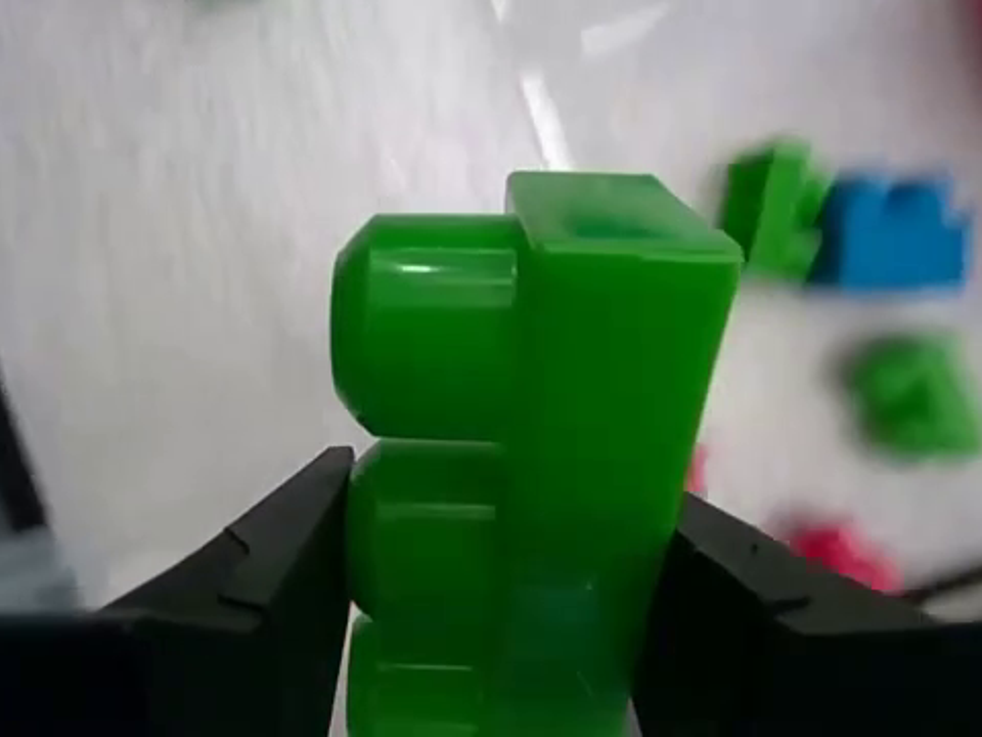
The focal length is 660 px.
**After a horizontal flip of this frame, like a selfie preview, where would the green block near x=911, y=385 appear: left or right?**
Left.

**In a y-up frame laid over the photo, is the y component of the offset vector from the green studded plastic brick near x=778, y=187 toward the green block near x=911, y=385 positive or negative?**
Negative.

**If the photo is rotated 90 degrees clockwise, which ends up farther left: the blue block near x=893, y=232 or the green block near x=911, y=385?**
The green block.

